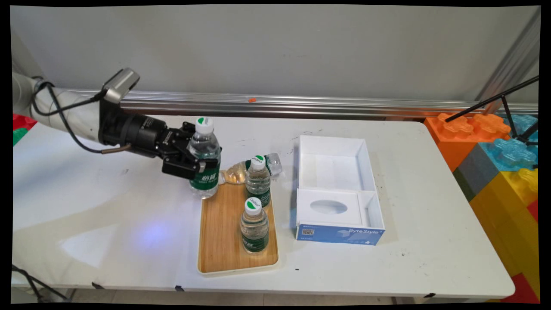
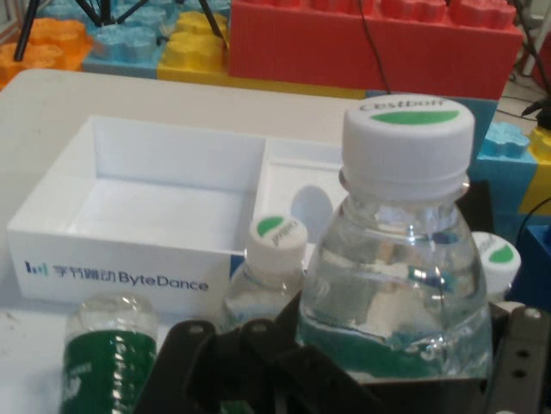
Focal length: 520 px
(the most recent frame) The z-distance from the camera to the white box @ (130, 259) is 0.426 meters.
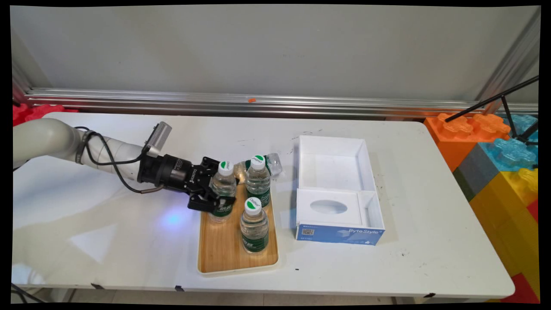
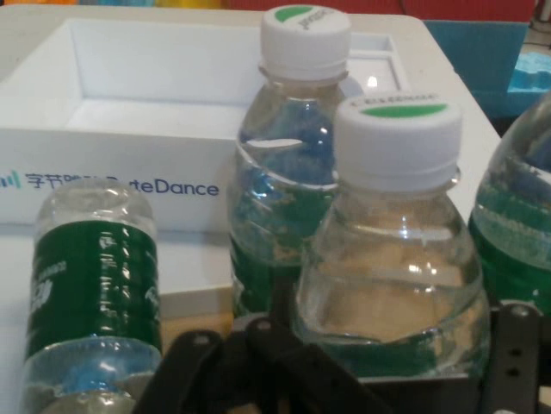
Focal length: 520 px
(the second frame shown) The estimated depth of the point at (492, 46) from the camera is 1.093 meters.
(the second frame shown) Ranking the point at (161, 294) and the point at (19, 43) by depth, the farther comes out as the point at (19, 43).
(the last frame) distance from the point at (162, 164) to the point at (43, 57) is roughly 0.174 meters
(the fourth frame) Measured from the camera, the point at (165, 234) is 0.375 meters away.
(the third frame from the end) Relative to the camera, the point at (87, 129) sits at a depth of 0.555 meters.
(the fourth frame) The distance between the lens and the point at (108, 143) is 0.333 meters.
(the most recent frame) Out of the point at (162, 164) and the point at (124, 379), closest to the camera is the point at (124, 379).
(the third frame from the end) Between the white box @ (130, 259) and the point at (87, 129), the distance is 0.198 meters.
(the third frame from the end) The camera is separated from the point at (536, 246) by 1.054 meters.
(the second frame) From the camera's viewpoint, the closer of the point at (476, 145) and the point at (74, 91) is the point at (74, 91).
